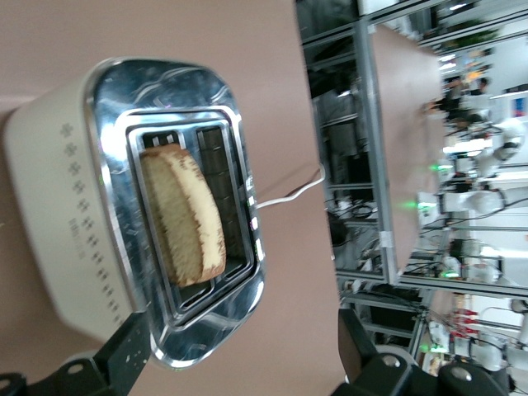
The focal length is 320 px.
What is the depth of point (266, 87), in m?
0.66
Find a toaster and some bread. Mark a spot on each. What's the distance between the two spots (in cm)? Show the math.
Toaster: at (71, 205), depth: about 22.9 cm
Bread: at (183, 216), depth: about 21.2 cm
Offset in the image plane: about 8.7 cm
Depth offset = 22.9 - 21.2 = 1.7 cm
Distance = sqrt(offset in the image plane^2 + depth offset^2) = sqrt(8.7^2 + 1.7^2) = 8.9 cm
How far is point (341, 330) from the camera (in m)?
0.14
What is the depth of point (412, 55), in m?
1.95
